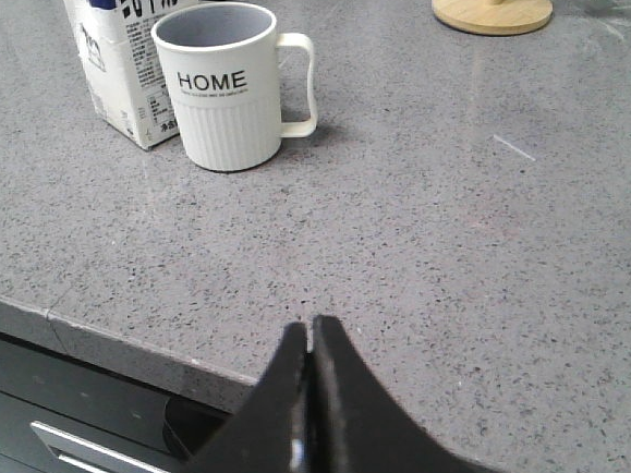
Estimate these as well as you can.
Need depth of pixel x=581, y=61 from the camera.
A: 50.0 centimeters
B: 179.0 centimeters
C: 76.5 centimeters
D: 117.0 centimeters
A
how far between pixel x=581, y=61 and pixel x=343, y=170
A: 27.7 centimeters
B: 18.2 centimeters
A
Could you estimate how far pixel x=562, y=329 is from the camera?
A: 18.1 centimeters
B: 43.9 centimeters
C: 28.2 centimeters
C
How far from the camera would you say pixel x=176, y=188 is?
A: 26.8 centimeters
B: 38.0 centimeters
B
